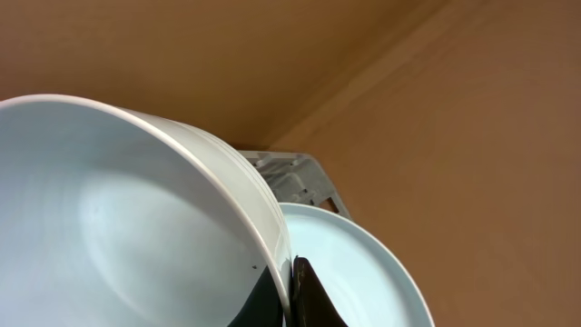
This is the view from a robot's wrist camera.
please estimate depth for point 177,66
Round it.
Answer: ~25 centimetres
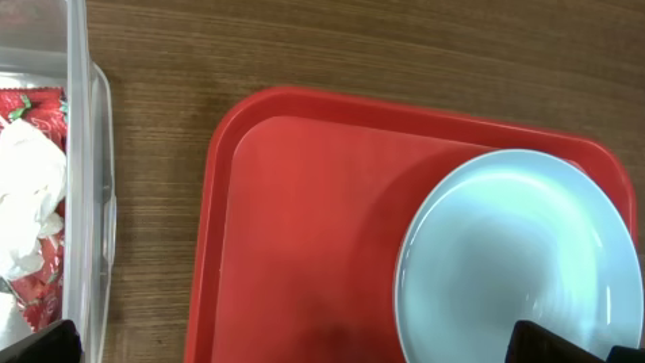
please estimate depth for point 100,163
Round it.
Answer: ~23 centimetres
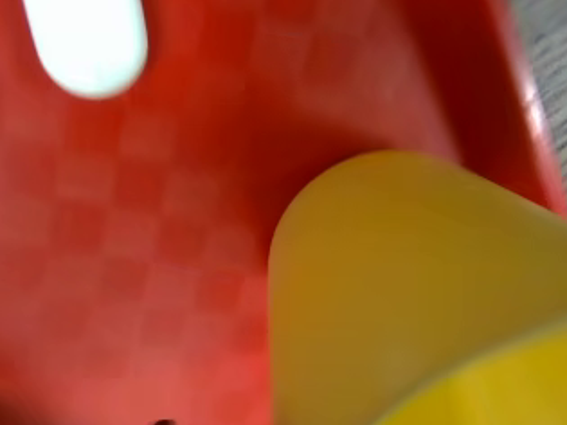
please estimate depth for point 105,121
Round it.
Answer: ~13 centimetres
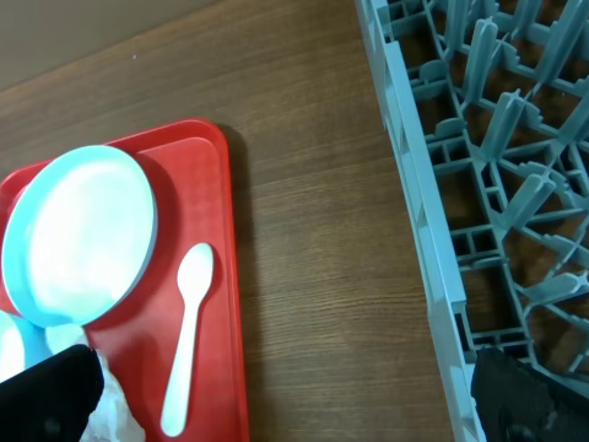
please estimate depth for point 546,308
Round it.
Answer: ~26 centimetres
